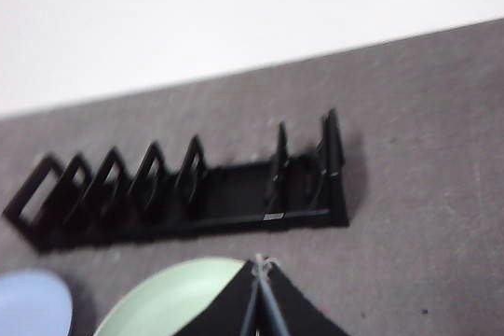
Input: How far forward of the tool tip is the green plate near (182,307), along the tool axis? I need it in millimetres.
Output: 247
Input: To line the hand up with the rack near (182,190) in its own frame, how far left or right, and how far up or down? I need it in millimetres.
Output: 93 left; 105 down
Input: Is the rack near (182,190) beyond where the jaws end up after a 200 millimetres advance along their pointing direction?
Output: yes
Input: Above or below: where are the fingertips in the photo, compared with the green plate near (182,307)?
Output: above
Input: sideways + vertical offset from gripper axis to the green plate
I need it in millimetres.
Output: 84 left; 201 down
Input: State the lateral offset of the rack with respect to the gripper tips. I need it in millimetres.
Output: 93 left
